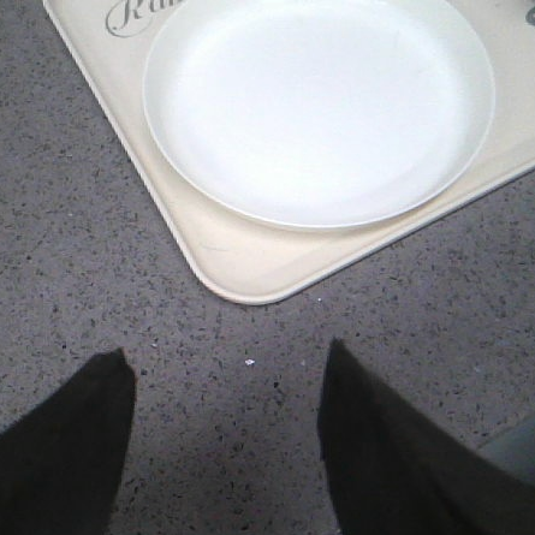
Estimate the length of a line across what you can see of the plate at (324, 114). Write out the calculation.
True size ≈ 17.9 cm
Edges: (146, 114), (492, 114)
Size in the image = 492 − 146 = 346 px
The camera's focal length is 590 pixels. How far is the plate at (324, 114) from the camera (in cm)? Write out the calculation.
Depth = focal length × true size ÷ size in the image = 590 × 17.9 ÷ 346 = 30.5 cm
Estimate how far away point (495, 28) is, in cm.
34.7
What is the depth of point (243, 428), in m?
0.26
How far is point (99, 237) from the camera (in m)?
0.30
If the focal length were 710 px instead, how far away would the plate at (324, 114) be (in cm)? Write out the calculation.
Depth = focal length × true size ÷ size in the image = 710 × 17.9 ÷ 346 = 36.7 cm
